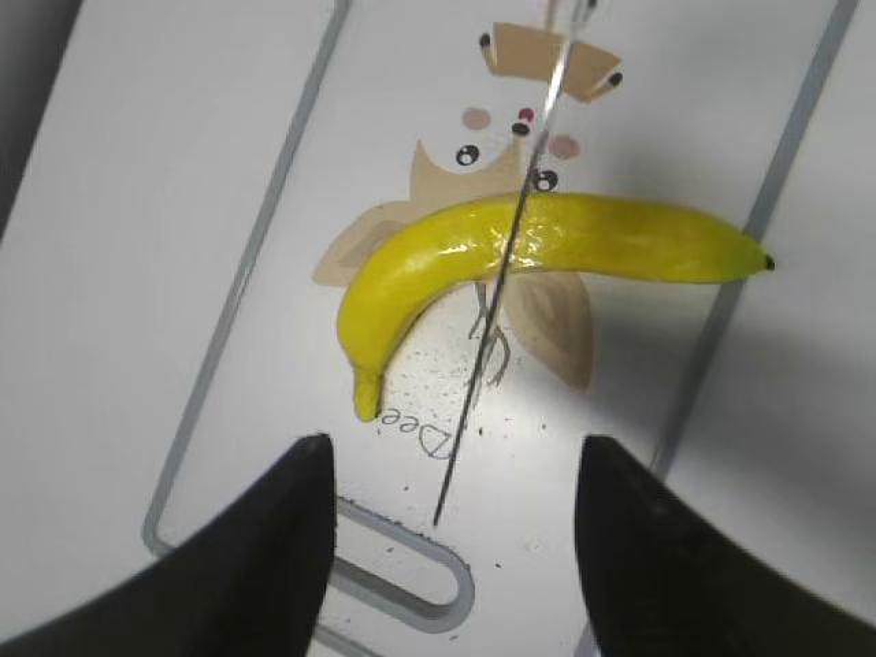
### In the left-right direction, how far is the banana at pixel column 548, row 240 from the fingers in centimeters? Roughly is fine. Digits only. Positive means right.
4

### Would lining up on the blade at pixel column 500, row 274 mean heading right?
Yes

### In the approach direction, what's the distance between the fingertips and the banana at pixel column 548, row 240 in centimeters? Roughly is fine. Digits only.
16

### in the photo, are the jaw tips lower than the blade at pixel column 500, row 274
Yes

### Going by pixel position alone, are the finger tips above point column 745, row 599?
Yes

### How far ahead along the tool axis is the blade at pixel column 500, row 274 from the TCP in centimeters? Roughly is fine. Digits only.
17

